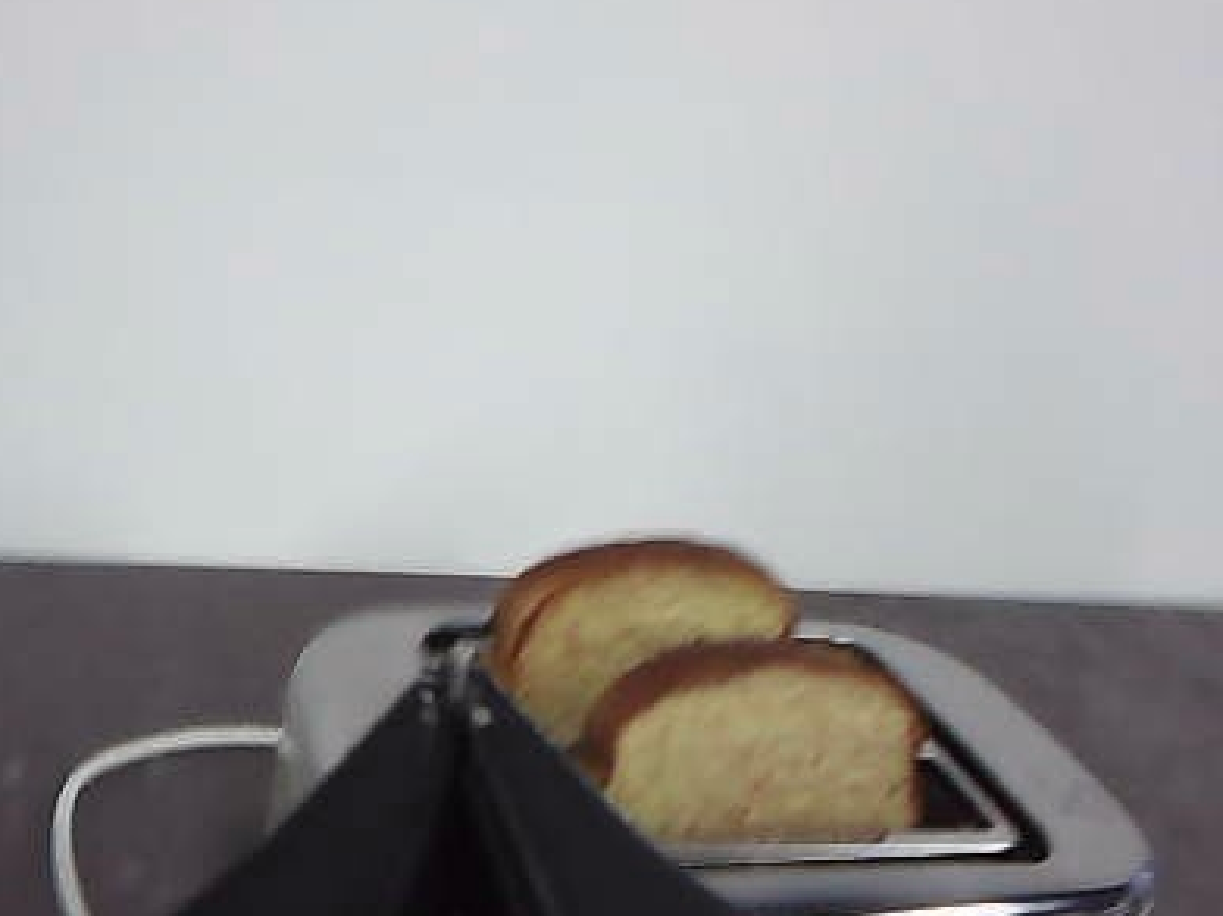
- Longest side of the bread at (x=730, y=739) — how long?
- 0.098 metres
- Does the bread at (x=730, y=739) surpass 0.13 metres in width? Reply YES or NO.
- NO
- How far away does the brown crust at (x=674, y=670) sit from the point where this was shot?
- 0.380 metres
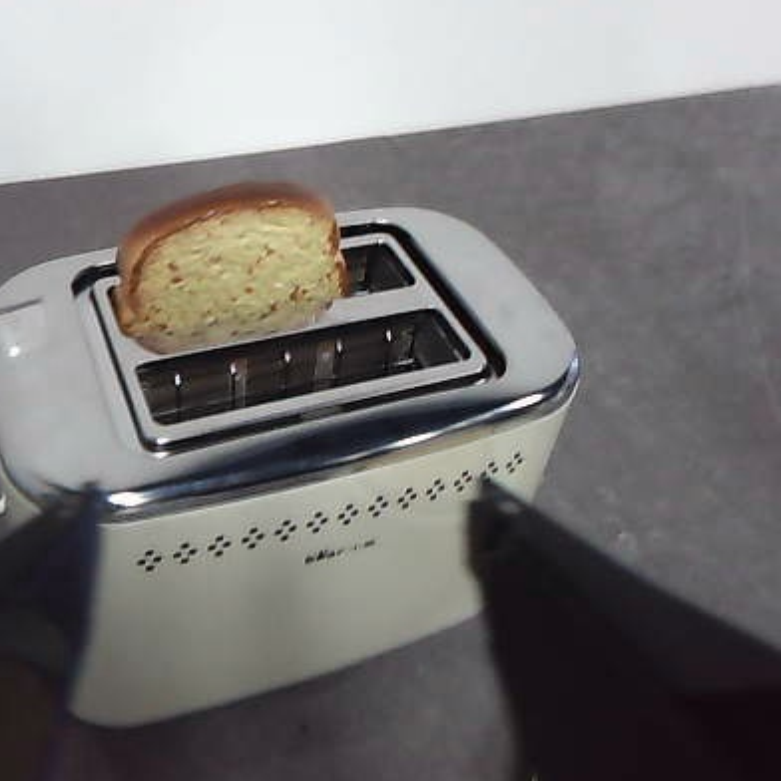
- How far away does the brown crust at (x=252, y=196) sit from the point where this was shot?
- 0.387 metres
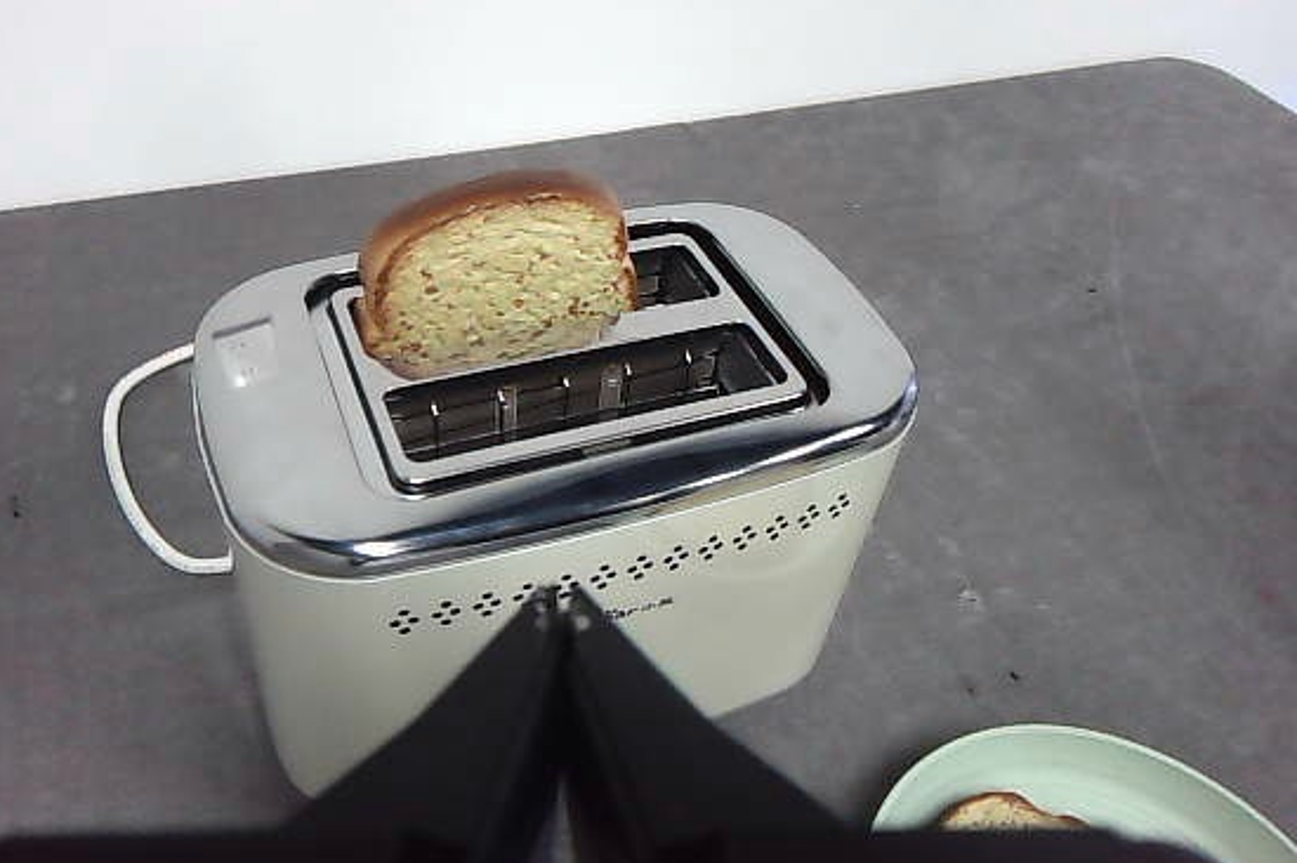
- How far away does the plate at (x=1126, y=788) sit from the point where this was shot?
- 0.441 metres
